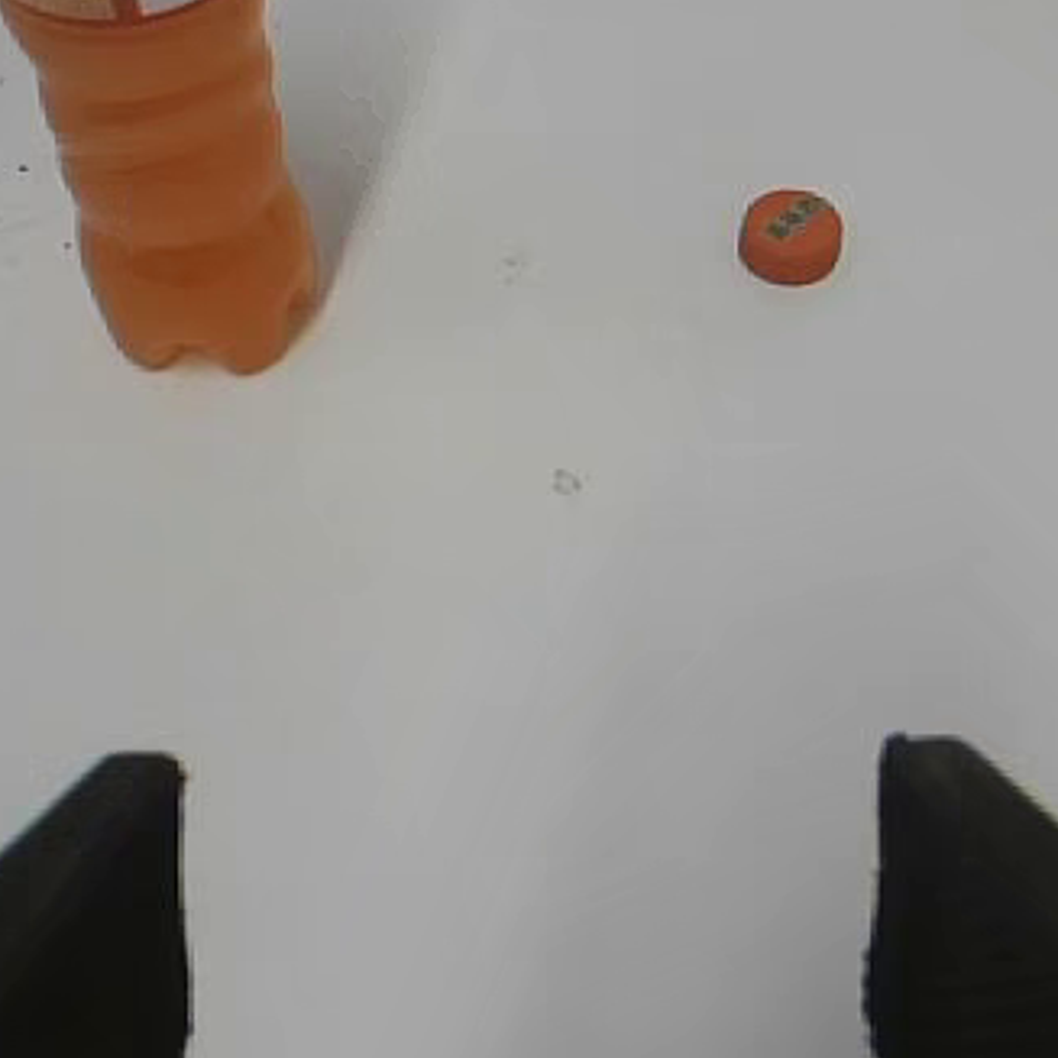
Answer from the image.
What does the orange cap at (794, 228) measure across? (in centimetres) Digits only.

2.9

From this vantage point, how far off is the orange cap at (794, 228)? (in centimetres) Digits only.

46.2

